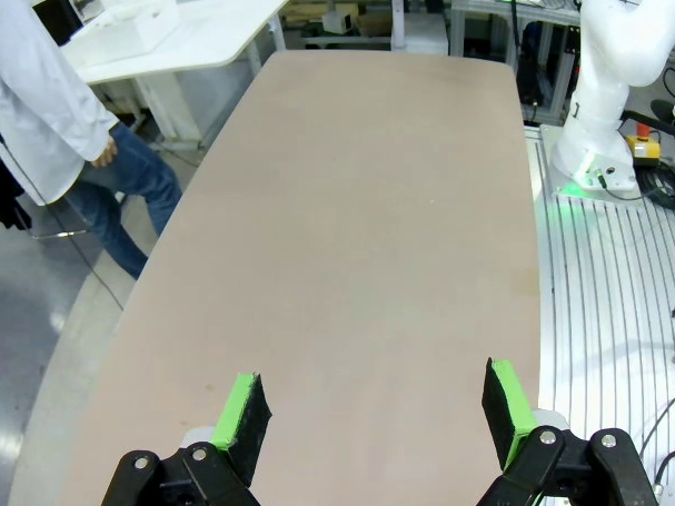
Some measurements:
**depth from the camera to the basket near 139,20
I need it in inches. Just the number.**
42.8

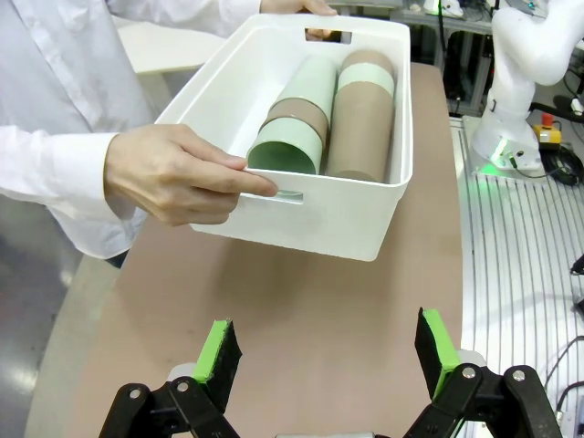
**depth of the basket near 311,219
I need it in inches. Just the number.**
11.9

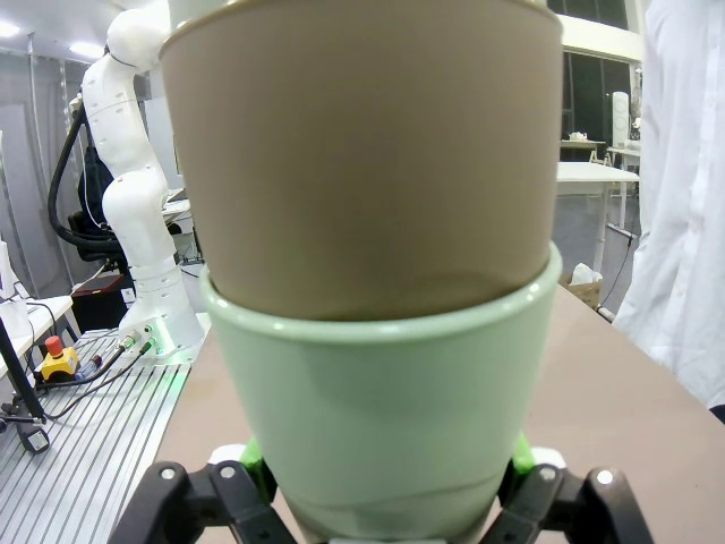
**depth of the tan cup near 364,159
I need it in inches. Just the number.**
2.0

